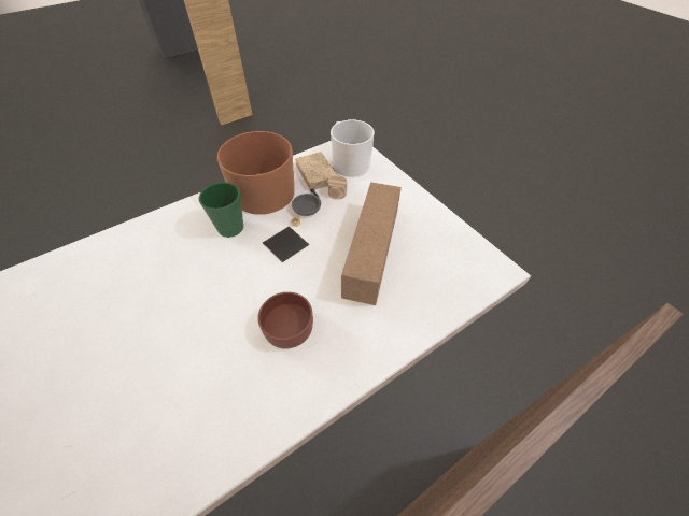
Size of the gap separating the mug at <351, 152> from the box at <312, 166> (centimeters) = 1.0
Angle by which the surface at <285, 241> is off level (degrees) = 0
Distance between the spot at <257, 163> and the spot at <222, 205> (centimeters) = 14.3
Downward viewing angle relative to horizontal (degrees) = 52
